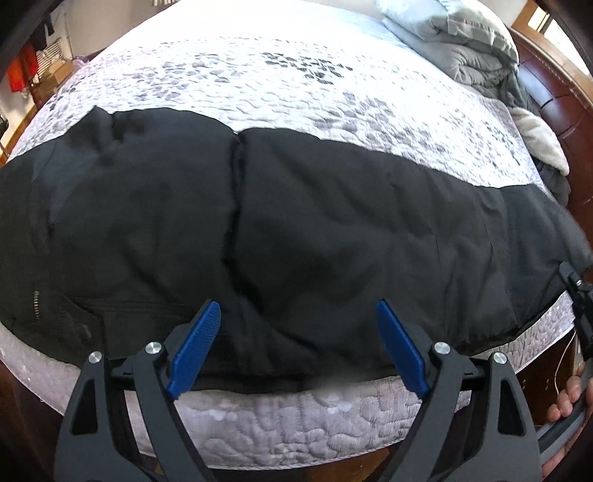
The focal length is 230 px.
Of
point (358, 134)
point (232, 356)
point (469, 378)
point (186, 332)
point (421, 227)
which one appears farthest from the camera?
point (358, 134)

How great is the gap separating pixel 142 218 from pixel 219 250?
0.183ft

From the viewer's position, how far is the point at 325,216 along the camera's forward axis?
16.2 centimetres

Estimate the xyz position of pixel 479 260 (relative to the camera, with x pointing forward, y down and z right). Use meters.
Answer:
(0.182, 0.017, 0.190)

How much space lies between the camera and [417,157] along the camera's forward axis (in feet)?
0.860

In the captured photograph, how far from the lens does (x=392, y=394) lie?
0.153 meters

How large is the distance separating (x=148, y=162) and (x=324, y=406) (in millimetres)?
225

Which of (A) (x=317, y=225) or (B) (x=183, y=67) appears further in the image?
(B) (x=183, y=67)

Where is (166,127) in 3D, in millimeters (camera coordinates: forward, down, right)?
(149, -98, -110)

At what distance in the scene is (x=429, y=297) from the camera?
16.7 centimetres

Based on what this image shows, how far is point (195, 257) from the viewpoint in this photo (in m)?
0.127

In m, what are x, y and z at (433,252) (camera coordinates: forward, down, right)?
(0.180, 0.008, 0.124)

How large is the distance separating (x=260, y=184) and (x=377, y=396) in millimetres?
194

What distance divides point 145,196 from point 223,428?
0.568 ft

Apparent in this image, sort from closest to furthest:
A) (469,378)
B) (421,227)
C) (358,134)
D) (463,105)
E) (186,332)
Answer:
(469,378) < (186,332) < (421,227) < (358,134) < (463,105)

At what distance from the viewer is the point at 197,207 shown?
0.134 m

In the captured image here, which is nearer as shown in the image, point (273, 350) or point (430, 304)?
point (273, 350)

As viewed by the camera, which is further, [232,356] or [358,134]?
[358,134]

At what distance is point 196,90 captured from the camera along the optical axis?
0.245 meters

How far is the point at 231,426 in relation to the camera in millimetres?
123

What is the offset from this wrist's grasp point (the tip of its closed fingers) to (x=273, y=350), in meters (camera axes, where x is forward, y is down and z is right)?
(0.002, 0.033, -0.015)

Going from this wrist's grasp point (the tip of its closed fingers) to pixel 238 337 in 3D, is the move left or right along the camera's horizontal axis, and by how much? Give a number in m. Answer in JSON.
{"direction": "left", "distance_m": 0.036}

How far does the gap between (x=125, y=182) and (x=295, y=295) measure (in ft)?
0.467

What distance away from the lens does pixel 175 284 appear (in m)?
0.121

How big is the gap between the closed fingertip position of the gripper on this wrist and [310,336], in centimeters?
2.8

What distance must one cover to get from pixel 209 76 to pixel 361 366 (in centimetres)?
41.8

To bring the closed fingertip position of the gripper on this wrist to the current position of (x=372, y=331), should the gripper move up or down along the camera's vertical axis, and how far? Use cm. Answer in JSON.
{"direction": "down", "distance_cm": 2.8}
